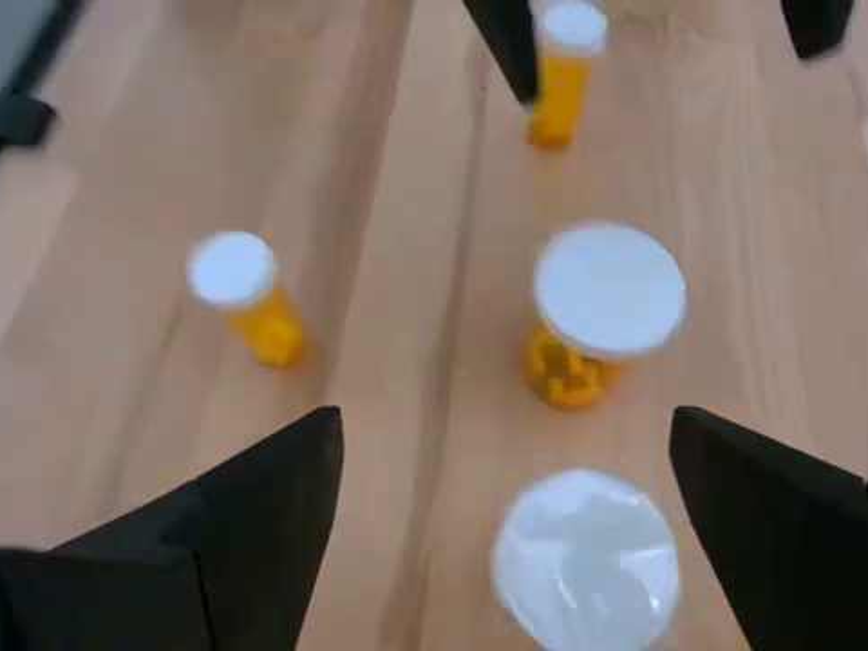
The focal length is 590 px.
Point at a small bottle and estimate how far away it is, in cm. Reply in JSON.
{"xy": [232, 270], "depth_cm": 18.4}
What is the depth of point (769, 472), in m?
0.078
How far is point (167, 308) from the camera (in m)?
0.245
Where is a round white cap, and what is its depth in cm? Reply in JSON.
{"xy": [610, 279], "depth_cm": 17.7}
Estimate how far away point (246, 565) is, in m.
0.068
